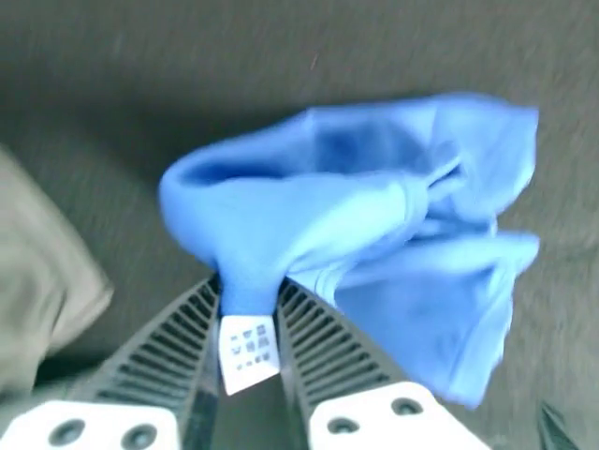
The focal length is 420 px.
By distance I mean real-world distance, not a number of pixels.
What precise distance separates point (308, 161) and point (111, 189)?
0.388ft

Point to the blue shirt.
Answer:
[356,216]

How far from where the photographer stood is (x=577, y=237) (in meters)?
0.260

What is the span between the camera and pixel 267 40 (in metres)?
0.252

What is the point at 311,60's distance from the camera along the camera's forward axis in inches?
9.96

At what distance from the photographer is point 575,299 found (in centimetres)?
26.0

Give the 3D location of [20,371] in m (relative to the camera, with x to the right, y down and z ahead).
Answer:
(-0.153, 0.086, 0.243)

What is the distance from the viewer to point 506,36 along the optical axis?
0.257 m

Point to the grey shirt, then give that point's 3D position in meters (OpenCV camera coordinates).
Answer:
(37, 282), at (-0.145, 0.036, 0.247)

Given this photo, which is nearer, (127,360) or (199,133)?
(127,360)

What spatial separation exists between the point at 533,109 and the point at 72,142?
277 millimetres

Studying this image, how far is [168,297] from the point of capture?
0.253 meters

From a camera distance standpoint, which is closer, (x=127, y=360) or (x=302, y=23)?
(x=127, y=360)

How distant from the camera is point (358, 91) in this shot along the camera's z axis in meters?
0.253

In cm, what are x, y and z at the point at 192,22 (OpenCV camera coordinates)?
(-5.7, -11.6, 25.2)

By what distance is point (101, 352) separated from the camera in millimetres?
251

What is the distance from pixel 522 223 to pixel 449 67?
10.4cm

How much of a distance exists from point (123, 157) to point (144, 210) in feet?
0.110

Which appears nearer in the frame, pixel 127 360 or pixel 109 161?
pixel 127 360
